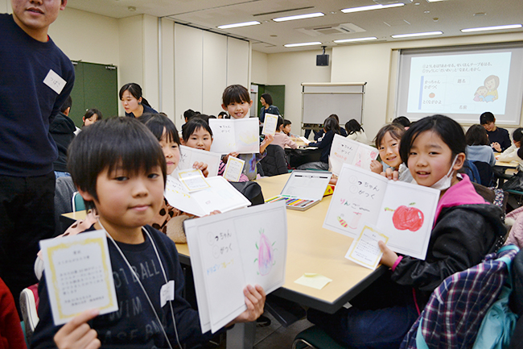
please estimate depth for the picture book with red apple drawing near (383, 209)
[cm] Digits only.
141.8
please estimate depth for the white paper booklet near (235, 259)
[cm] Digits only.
103.8
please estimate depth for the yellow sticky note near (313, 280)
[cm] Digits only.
126.2
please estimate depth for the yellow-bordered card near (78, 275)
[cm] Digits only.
84.3
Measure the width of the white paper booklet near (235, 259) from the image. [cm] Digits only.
29.5
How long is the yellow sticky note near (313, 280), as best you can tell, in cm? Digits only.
9.0
